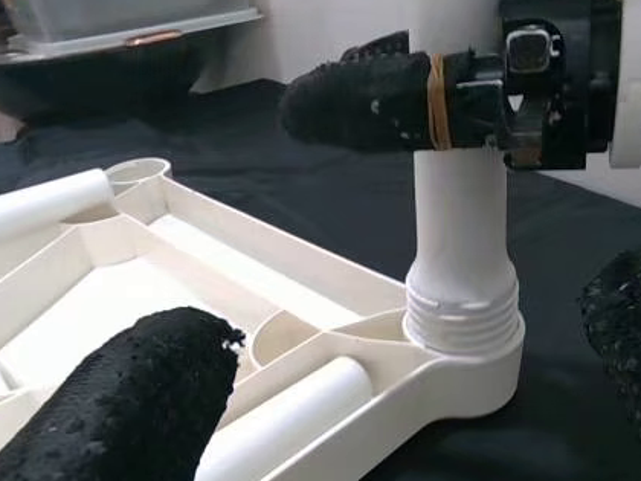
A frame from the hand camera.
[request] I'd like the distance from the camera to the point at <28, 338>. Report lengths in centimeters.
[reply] The camera is 35.6 centimeters from the point at <28, 338>.
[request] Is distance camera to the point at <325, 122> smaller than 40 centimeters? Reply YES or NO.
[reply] YES.
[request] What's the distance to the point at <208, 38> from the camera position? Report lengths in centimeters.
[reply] That's 79.3 centimeters.
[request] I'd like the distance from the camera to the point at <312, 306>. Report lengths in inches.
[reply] The depth is 14.2 inches.
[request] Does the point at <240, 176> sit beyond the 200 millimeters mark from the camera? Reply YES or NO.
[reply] YES.
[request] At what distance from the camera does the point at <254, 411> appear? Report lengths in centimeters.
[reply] Maybe 24.9 centimeters.
